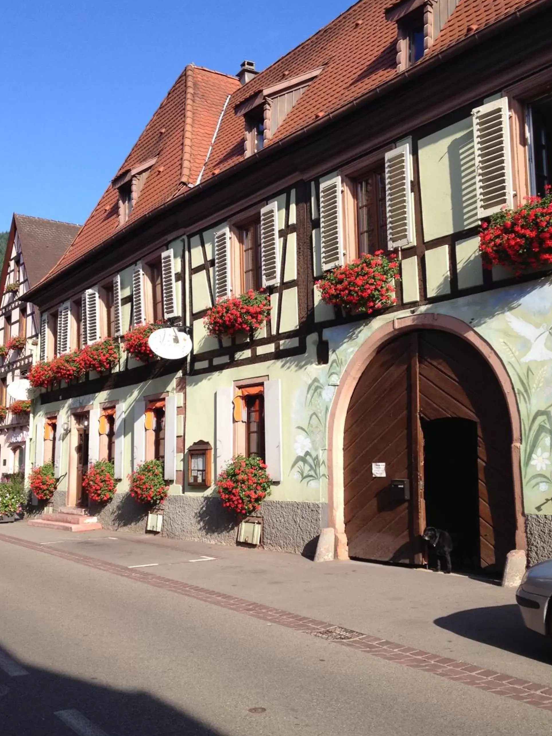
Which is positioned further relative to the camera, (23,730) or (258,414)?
(258,414)

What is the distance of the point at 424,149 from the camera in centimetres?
1194

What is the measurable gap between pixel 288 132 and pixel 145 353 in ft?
19.2

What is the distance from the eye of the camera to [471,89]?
11214 mm

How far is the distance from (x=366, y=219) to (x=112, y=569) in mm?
6776

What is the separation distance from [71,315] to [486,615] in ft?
58.1

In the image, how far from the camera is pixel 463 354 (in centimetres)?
1126

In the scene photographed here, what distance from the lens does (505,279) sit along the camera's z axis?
1049 cm

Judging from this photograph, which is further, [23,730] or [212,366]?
[212,366]

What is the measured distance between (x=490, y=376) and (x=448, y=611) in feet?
11.6

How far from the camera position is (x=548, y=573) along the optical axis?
6373 mm

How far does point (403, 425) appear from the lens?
39.8 ft

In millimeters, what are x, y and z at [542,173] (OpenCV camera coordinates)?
(3481, -2535, 10662)

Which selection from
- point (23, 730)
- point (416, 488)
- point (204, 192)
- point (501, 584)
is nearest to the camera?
point (23, 730)

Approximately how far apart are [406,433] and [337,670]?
20.0ft

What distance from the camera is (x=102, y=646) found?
7.06 metres

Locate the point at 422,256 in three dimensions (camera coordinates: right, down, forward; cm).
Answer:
(212, -161, 1178)

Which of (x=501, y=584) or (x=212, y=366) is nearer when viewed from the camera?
(x=501, y=584)

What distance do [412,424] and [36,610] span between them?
582 centimetres

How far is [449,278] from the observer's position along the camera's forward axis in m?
11.3

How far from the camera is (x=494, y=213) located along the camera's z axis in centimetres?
1039

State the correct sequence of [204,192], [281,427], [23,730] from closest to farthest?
[23,730] < [281,427] < [204,192]

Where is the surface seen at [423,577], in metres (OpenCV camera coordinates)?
(1.93, 2.76, 10.73)
